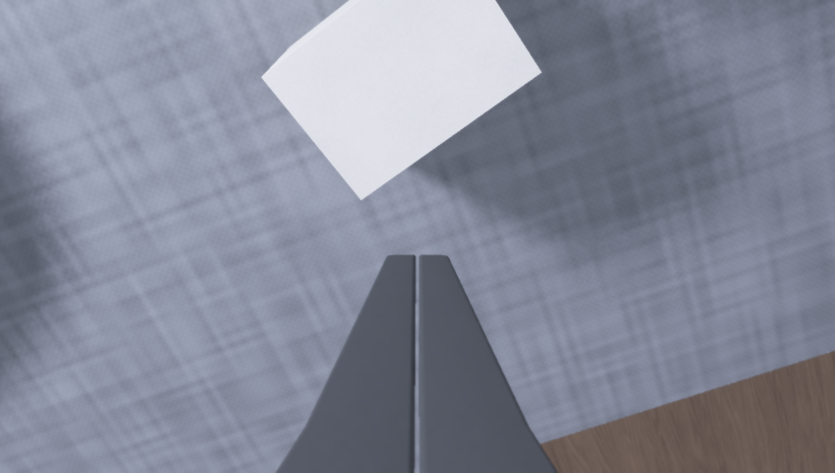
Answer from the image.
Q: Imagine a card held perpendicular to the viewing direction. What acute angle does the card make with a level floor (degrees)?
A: 23 deg.
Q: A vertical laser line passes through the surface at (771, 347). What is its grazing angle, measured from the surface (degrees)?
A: 90 deg.
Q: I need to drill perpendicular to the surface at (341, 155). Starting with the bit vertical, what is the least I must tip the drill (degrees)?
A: 0 deg.
